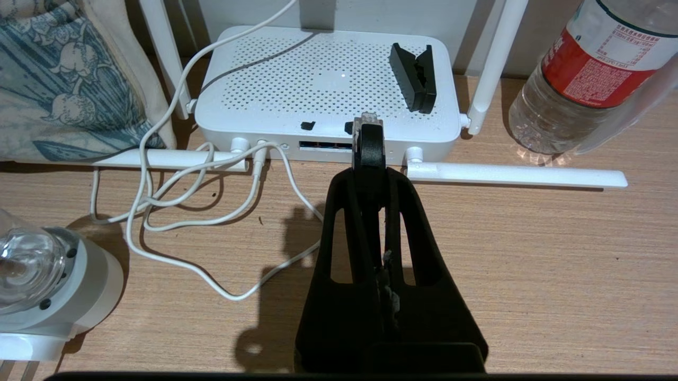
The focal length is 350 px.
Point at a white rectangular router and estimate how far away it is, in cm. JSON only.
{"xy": [293, 75], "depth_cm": 27.3}
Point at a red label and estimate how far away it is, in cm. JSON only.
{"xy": [594, 83], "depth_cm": 22.2}
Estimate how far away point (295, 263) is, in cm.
23.3
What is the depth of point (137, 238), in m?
0.242
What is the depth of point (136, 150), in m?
0.247
